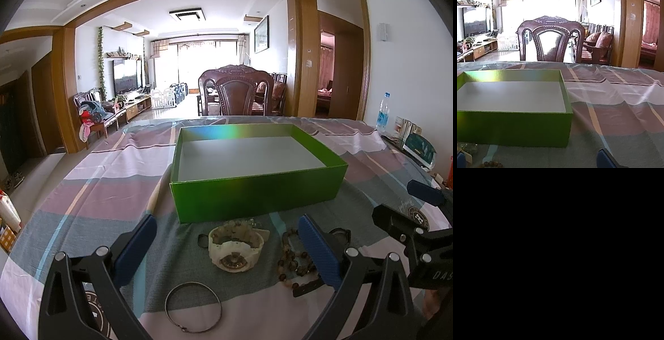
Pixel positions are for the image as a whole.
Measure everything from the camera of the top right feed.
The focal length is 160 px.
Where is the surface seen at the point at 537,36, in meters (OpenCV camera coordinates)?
(-0.141, -0.316, 0.998)

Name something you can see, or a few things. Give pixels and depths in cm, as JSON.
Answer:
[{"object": "cloth", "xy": [636, 124], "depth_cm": 32.5}]

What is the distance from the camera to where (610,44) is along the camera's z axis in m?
2.474

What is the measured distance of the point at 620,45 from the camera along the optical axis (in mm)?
2077

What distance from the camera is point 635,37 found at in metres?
1.980

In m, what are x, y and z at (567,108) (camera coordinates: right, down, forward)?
(0.012, 0.042, 0.271)

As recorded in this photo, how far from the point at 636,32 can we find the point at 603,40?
0.660 m

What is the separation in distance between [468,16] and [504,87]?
14.568ft

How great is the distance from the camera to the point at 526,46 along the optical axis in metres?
1.028

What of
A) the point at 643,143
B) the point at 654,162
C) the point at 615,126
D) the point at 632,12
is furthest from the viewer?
the point at 632,12

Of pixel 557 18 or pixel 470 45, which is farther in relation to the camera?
pixel 470 45

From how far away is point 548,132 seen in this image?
0.236 metres

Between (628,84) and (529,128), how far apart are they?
0.453 m

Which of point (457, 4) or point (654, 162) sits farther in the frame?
point (457, 4)

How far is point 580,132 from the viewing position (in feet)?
0.962

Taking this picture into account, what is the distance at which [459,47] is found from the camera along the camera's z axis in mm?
2825

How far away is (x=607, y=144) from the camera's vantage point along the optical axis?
0.267 metres

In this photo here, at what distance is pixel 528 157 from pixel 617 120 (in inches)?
8.68
